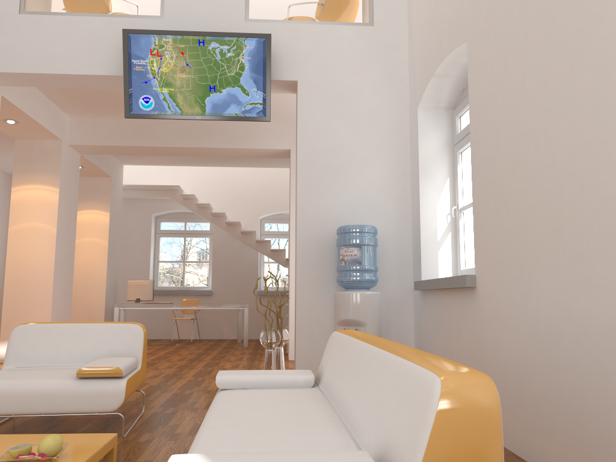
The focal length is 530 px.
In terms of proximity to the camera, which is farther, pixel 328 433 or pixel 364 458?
pixel 328 433

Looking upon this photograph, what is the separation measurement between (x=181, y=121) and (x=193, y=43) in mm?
2754

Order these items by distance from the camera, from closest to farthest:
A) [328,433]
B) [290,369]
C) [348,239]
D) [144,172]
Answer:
[328,433] < [348,239] < [290,369] < [144,172]

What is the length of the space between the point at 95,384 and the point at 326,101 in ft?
11.1

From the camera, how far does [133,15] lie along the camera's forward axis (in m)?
5.30

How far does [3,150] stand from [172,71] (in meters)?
5.83

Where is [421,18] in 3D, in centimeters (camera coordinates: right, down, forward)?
(105, -196, 490)

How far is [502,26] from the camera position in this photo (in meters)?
3.15

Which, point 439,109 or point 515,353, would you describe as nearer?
point 515,353

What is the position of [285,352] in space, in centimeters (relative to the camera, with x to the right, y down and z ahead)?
(-35, 191, 838)

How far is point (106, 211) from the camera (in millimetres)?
9472

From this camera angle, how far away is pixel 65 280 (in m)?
7.52

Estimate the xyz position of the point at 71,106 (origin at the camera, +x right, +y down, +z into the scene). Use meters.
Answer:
(-3.17, -1.67, 7.15)

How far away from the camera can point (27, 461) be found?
2123mm

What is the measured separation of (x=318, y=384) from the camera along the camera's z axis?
2913mm

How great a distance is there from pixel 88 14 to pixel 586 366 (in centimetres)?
527

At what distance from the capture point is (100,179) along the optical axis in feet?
31.3

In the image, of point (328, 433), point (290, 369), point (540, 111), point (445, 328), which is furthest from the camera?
point (290, 369)

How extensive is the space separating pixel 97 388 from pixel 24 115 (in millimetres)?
4486

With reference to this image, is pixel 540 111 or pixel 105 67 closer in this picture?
pixel 540 111

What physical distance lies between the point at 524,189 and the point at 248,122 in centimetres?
547

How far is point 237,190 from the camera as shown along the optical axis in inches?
457

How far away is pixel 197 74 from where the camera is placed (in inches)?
200
